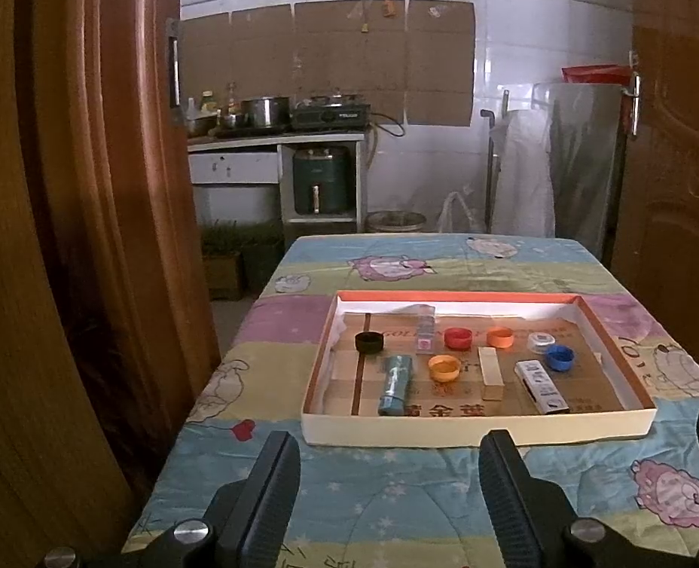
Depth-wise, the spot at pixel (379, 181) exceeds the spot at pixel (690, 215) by 1.5 m.
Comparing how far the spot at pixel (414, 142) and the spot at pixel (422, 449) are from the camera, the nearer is the spot at pixel (422, 449).
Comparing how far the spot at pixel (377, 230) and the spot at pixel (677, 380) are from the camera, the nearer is the spot at pixel (677, 380).
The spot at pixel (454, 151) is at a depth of 2.2 m.
